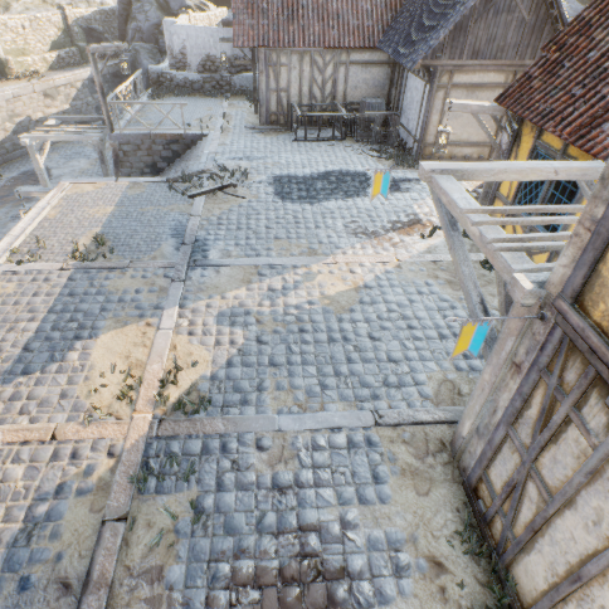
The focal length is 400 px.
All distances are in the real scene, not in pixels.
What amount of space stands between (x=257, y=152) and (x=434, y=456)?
11.9 m

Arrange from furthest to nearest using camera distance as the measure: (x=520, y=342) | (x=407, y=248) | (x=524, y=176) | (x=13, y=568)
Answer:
(x=407, y=248) > (x=524, y=176) > (x=13, y=568) > (x=520, y=342)

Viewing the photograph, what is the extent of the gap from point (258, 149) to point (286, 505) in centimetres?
1256

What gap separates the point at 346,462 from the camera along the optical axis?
18.1 feet

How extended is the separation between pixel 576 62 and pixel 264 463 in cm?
901

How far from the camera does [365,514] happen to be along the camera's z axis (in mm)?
5025

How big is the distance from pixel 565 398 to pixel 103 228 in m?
10.1

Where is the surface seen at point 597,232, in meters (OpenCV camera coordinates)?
(2.10, -0.53, 2.97)

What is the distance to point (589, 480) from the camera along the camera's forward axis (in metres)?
3.29

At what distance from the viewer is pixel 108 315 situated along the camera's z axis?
7.47m

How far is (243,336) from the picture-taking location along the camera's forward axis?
23.6 feet

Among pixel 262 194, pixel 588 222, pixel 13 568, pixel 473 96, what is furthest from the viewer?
pixel 473 96

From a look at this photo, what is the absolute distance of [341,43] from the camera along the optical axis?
14.6 m

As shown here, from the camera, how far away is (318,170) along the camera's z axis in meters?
13.1

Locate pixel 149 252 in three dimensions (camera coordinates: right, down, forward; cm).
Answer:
(-364, -123, 916)

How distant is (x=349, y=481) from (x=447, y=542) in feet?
4.10

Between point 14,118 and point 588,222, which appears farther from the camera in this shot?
point 14,118

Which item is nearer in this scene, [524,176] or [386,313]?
[524,176]

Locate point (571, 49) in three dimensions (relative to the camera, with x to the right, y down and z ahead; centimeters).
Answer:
(515, -494, 778)

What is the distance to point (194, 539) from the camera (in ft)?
15.5

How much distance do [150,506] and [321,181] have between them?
395 inches

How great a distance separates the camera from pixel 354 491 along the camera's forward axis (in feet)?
17.1

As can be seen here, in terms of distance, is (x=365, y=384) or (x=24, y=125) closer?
(x=365, y=384)
